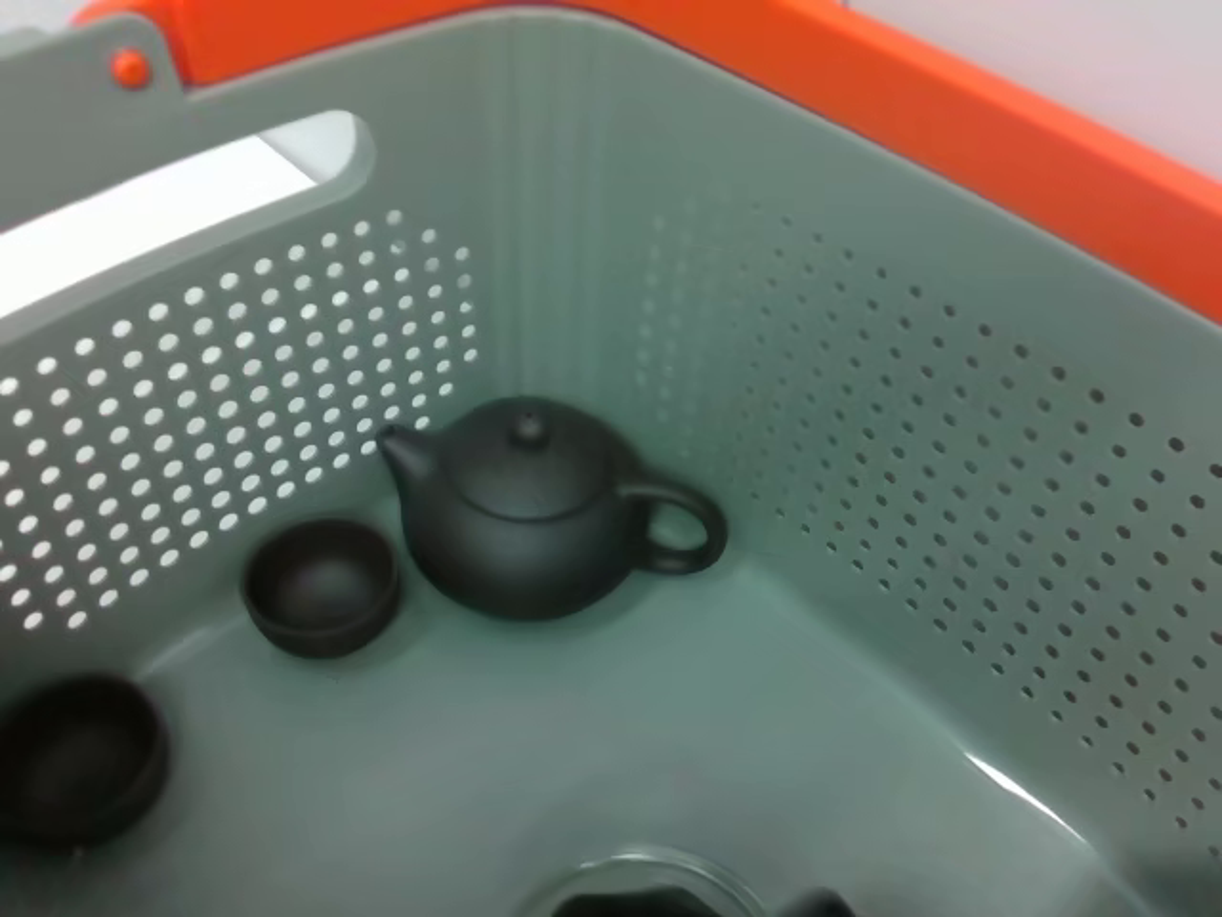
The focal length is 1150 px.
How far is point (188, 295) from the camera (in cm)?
30.8
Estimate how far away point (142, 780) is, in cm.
32.0
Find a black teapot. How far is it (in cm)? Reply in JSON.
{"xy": [527, 501], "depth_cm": 35.4}
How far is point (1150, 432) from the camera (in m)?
0.264
